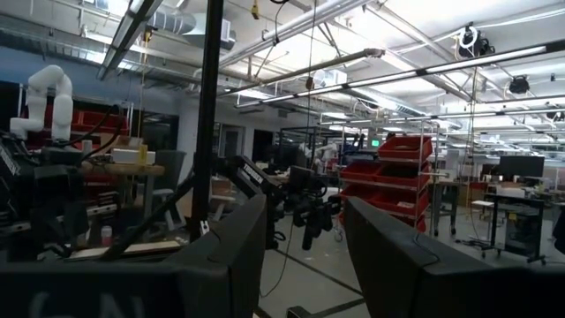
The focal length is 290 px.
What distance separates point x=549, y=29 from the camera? About 2990 mm.
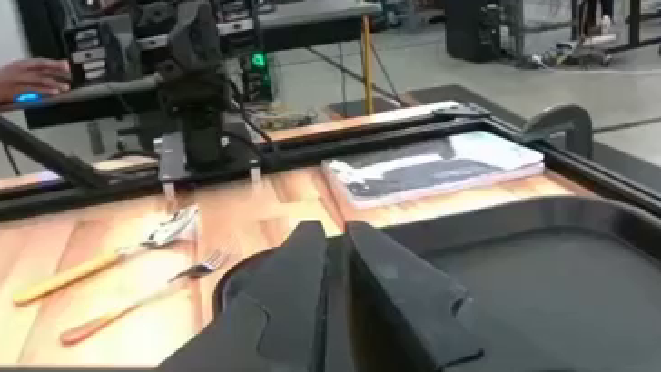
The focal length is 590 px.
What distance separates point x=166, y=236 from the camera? About 593 mm.
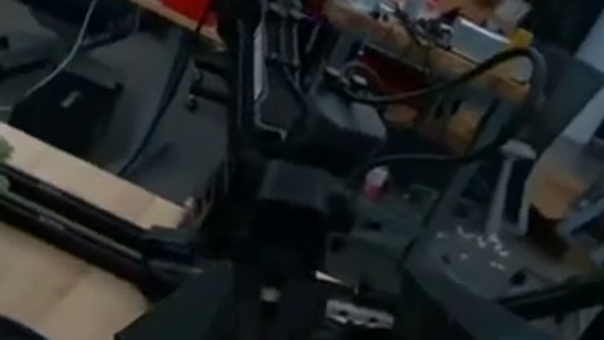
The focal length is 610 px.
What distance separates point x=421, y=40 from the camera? About 1876 mm.
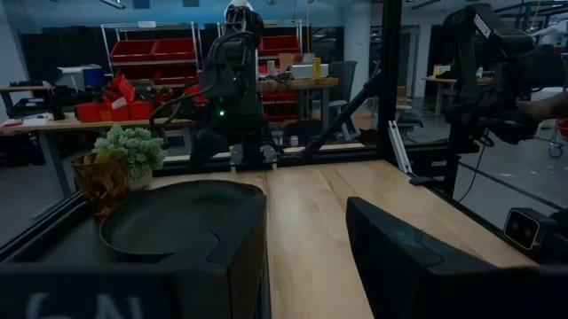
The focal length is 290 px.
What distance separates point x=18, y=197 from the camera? About 2570 mm.
